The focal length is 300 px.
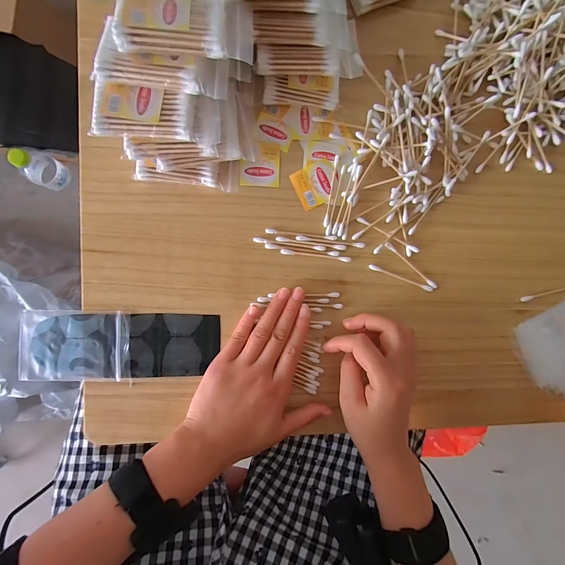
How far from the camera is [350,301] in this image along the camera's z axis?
300mm

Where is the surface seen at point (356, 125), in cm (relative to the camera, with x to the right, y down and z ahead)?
(7.5, -15.8, 29.7)

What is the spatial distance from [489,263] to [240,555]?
394 mm

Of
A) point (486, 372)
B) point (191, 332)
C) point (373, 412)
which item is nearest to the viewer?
point (373, 412)

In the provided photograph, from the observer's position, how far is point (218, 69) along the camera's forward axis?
0.715 ft

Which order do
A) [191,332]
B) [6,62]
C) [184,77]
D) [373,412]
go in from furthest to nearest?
[6,62], [191,332], [373,412], [184,77]

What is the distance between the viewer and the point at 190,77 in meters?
0.208

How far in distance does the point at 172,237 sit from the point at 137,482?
206 millimetres

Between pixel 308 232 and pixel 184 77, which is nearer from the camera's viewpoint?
pixel 184 77

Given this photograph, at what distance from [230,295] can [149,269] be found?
0.081m

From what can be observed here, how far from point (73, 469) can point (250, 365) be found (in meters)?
0.221

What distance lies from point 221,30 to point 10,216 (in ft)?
2.583

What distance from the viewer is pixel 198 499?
32.1 centimetres

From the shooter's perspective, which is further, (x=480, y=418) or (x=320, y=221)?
(x=480, y=418)

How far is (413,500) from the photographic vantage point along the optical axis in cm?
24.9

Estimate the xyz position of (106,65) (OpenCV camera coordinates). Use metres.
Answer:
(-0.121, -0.149, 0.203)

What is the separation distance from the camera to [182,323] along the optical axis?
288 millimetres

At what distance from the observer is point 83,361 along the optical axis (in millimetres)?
280

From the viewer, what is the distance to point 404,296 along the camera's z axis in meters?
0.306

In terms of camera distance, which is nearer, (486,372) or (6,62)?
(486,372)

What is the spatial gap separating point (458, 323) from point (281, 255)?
0.203 m

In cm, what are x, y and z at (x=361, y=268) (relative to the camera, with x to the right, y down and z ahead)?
(8.1, -1.4, 30.1)

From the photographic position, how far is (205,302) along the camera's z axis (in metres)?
0.289
